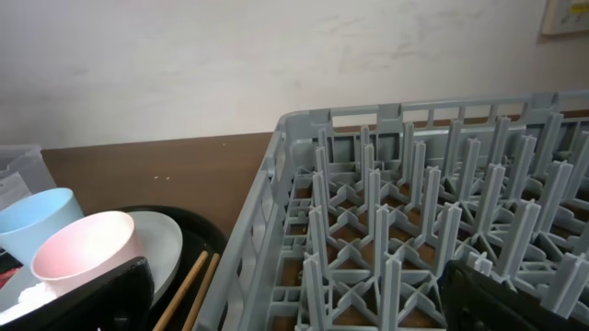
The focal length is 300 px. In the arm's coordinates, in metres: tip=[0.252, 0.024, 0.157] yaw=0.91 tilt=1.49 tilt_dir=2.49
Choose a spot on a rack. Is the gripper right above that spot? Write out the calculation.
Rack: at (415, 184)
Spot straight below the gripper: below the picture
Offset right in the picture ~ 0.129 m
Offset up in the picture ~ 0.233 m
Picture right, in the arm's axes = (cos(yaw), sin(yaw)) = (cos(0.91), sin(0.91)) = (0.614, 0.790)
Picture up, in the arm's axes = (-sin(yaw), cos(yaw)) = (-0.790, 0.614)
Move = offset right * picture right + offset up * picture up = 0.129 * (0.614, 0.790) + 0.233 * (-0.790, 0.614) = (-0.105, 0.245) m
Target = tip + move = (0.252, 0.024) + (-0.105, 0.245) = (0.147, 0.269) m
Distance to move = sqrt((-0.105)**2 + 0.245**2) = 0.267 m
Lined up (within 0.02 m)? 0.267 >= 0.02, so no
